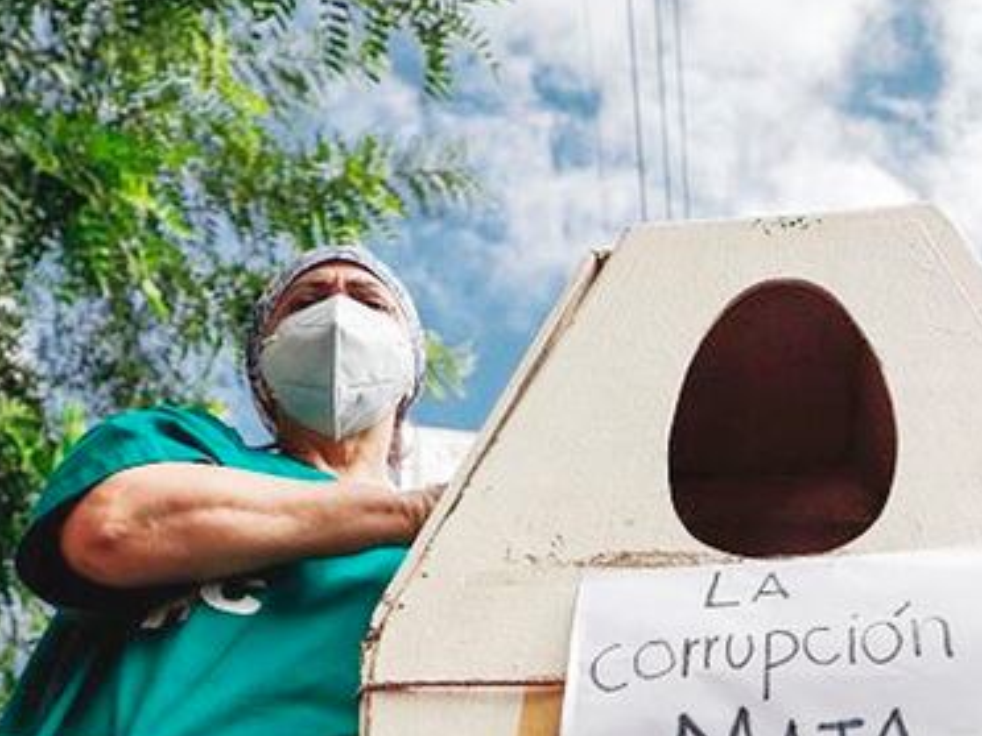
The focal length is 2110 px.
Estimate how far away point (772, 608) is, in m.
1.383
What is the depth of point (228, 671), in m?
1.692
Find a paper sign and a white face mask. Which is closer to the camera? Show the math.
Paper sign: at (793, 700), depth ≈ 135.1 cm
White face mask: at (339, 365), depth ≈ 210.0 cm
Compare the depths: 135.1 < 210.0
Closer: paper sign
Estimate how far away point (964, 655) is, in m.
1.334
